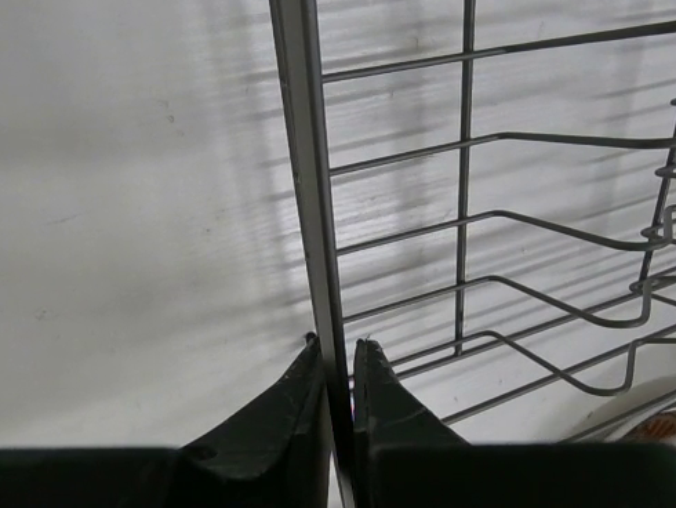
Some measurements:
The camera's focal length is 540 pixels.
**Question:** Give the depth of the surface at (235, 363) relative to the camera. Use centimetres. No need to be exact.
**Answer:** About 23 centimetres.

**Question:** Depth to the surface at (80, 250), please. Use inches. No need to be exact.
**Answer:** It's about 7 inches away.

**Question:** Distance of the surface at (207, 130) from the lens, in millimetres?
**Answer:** 184 millimetres.

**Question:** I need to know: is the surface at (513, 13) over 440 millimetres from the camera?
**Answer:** No

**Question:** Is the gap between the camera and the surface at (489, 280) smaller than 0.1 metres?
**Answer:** No

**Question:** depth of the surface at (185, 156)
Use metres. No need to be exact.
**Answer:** Depth: 0.19 metres.

